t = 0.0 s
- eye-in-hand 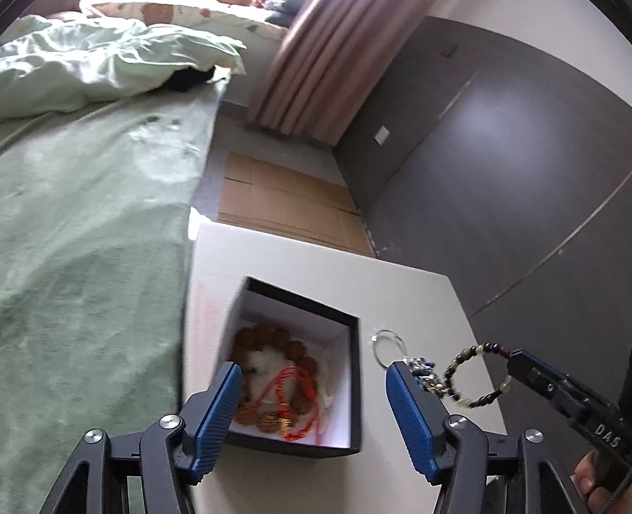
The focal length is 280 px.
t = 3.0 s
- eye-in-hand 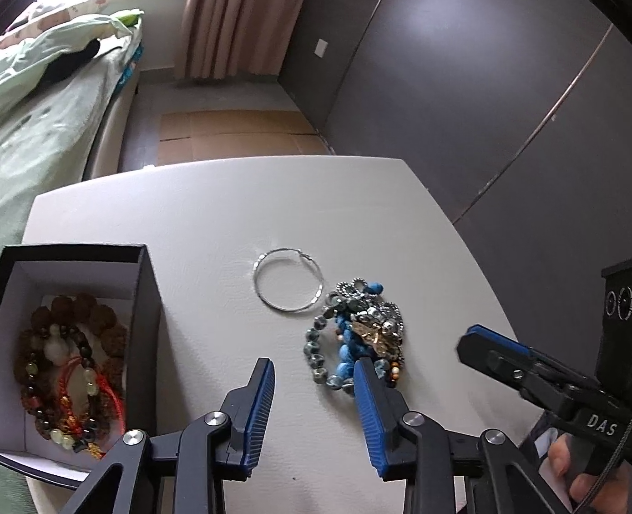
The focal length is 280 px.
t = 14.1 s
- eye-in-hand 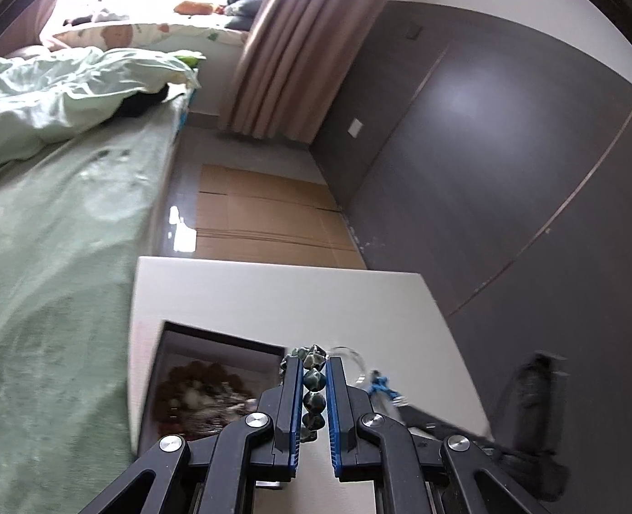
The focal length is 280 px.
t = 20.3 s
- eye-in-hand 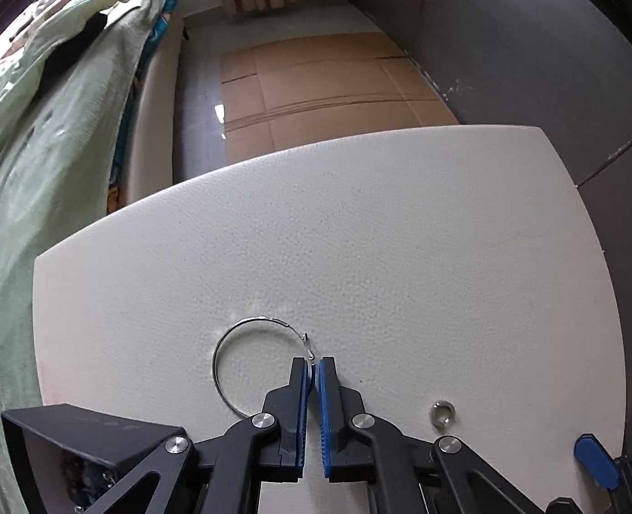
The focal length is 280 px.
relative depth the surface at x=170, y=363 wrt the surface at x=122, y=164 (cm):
-25.4
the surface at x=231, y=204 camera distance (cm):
14.7
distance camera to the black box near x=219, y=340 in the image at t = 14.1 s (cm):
20.6
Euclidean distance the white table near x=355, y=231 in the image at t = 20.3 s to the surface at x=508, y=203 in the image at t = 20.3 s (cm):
10.1
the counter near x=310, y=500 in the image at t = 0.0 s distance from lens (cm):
15.9
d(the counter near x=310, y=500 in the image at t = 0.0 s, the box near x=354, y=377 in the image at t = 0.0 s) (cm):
11.1
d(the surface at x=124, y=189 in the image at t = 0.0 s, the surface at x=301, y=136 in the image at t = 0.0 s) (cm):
158.3
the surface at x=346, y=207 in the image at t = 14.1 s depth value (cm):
135.4
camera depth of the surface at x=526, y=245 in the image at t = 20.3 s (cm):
13.5
